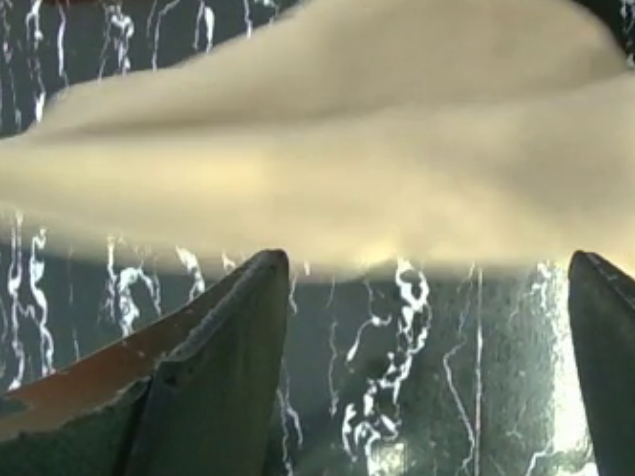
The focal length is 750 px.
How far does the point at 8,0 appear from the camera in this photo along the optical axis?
2.527 feet

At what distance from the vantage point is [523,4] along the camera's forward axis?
357 millimetres

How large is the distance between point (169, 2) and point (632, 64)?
388 millimetres

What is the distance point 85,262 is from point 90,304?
1.53 inches

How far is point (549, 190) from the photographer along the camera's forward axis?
27.6cm

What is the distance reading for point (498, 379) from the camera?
0.47 metres

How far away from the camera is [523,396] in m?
0.46

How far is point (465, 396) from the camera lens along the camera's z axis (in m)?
0.48

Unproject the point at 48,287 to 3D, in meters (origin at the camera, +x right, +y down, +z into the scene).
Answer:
(-0.254, 0.045, 0.772)

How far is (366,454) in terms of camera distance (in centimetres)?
54.2

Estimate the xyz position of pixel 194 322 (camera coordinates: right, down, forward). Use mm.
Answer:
(-17, 12, 111)

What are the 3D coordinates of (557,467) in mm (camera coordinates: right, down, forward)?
(144, 138, 447)

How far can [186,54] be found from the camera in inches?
24.19

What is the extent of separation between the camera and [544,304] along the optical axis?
44.0 centimetres

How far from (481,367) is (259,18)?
0.30m

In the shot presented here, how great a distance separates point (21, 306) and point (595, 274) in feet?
2.50

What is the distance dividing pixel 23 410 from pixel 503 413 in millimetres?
423
